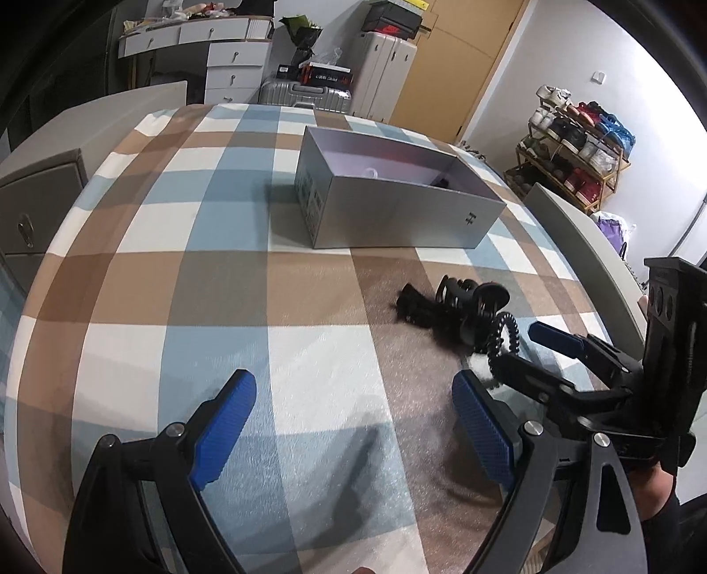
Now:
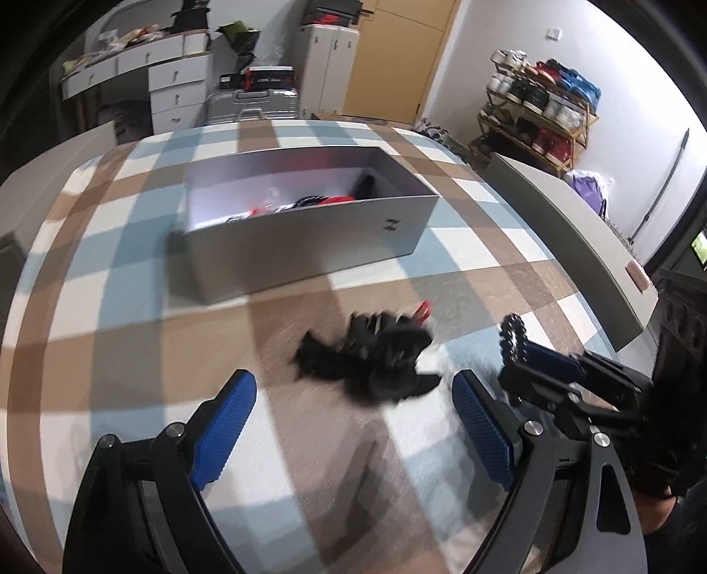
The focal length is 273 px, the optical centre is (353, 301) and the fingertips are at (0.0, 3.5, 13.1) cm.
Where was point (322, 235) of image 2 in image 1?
[418, 213]
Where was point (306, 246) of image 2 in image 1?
[403, 219]
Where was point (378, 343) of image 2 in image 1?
[472, 296]
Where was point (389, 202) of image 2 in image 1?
[474, 199]
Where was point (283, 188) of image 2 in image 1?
[379, 171]
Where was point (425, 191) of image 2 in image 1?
[496, 198]
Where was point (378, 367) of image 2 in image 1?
[468, 316]
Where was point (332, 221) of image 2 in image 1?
[430, 202]
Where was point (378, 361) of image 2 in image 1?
[469, 312]
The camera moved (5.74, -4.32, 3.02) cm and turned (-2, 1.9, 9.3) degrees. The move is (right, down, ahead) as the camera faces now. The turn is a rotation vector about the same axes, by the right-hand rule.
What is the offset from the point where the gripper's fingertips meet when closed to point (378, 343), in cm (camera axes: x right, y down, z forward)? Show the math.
Same point in image 1: (472, 296)
Lens distortion: too large to triangulate
Depth by eye ≈ 13.7 cm
Right of the camera = (x - centre x) · depth / focal length = (378 - 353) · 13.7 / 273 = 1.3 cm
Down from the camera = (y - centre y) · depth / focal length = (343 - 301) · 13.7 / 273 = 2.1 cm
Offset = (right, down, depth) - fingertips = (1.3, 2.1, 13.7) - (0.0, 3.5, 13.1) = (1.3, -1.4, 0.6) cm
Between the fingers? maybe
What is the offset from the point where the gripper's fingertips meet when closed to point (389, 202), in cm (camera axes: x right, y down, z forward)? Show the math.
Same point in image 1: (474, 199)
Lens distortion: too large to triangulate
Depth by eye ≈ 17.7 cm
Right of the camera ≈ 2.5 cm
Down from the camera ≈ -6.9 cm
Offset = (right, down, depth) - fingertips = (2.5, -6.9, 17.7) - (0.0, 3.5, 13.1) = (2.5, -10.4, 4.6) cm
Between the fingers? no
